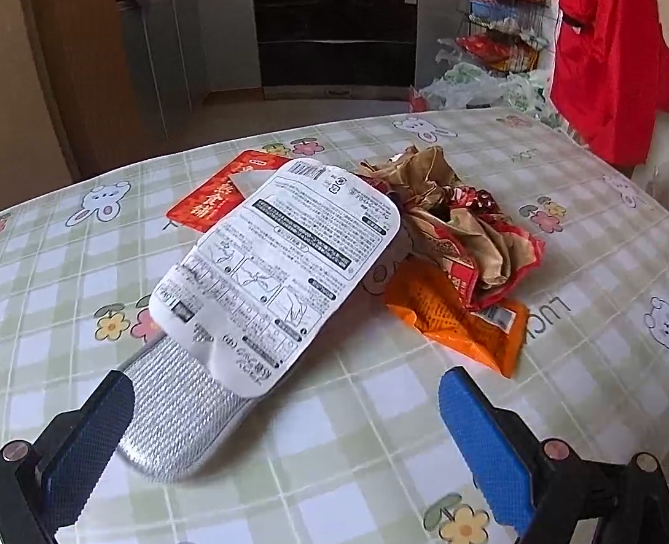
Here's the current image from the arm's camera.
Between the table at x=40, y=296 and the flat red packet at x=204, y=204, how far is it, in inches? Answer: 7.4in
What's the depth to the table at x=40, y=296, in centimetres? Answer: 28.0cm
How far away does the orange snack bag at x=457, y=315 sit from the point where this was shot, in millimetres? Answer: 270mm
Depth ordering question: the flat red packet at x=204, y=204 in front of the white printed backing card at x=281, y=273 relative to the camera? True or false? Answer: false
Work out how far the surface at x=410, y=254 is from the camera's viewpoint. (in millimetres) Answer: 322mm
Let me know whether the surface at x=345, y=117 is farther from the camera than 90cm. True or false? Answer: true
